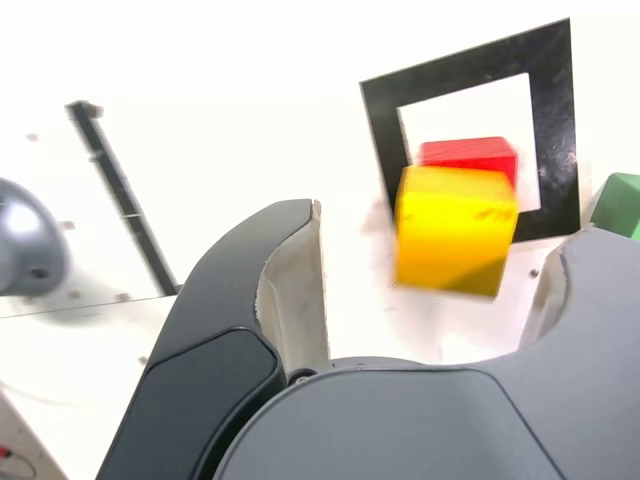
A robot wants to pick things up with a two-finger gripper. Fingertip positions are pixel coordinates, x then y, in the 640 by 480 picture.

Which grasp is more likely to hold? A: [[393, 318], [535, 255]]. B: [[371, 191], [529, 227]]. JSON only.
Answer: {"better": "B", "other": "slips"}

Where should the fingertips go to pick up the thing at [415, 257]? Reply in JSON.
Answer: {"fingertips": [[376, 204], [525, 216]]}

